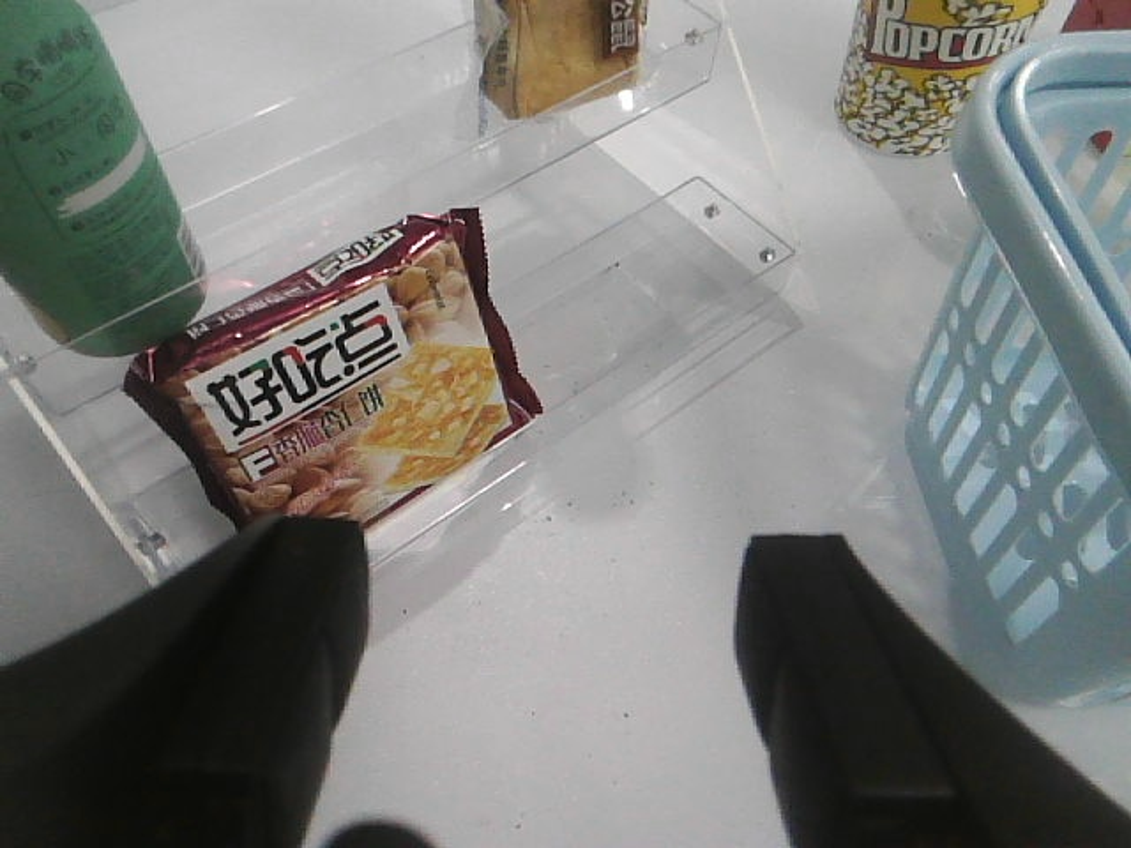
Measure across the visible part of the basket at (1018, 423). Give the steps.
True span ≈ 25.4 cm
Edge pixels: (1018, 50), (1018, 695)
Span in pixels = 695 − 50 = 645 px
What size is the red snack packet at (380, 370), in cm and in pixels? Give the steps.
True span ≈ 13.6 cm
Edge pixels: (195, 467), (496, 311)
Span in pixels = √((496 − 195)² + (467 − 311)²) = 339 px
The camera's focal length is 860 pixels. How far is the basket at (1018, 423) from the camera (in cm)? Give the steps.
Depth = focal length × true span / span in pixels = 860 × 25.4 / 645 = 33.9 cm
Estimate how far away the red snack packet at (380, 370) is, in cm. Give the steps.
Depth = focal length × true span / span in pixels = 860 × 13.6 / 339 = 34.5 cm
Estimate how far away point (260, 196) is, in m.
0.533
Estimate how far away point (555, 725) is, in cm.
35.7
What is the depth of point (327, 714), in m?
0.100
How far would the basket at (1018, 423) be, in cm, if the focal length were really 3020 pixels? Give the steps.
Depth = focal length × true span / span in pixels = 3020 × 25.4 / 645 = 118.9 cm
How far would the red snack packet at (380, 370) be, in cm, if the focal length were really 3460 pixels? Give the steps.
Depth = focal length × true span / span in pixels = 3460 × 13.6 / 339 = 138.8 cm
